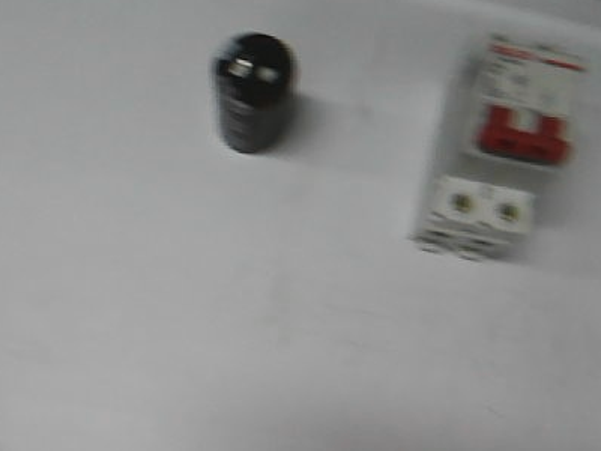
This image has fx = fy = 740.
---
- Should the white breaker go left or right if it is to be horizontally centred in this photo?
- Left
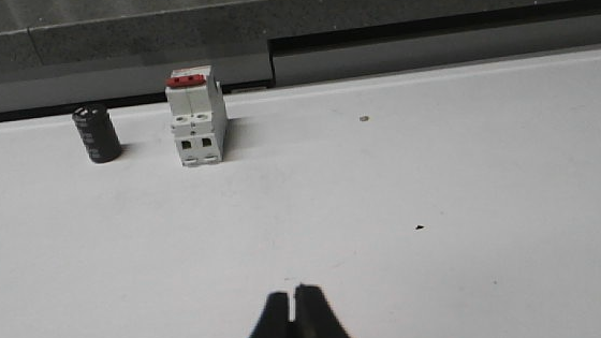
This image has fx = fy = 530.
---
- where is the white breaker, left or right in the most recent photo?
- Left
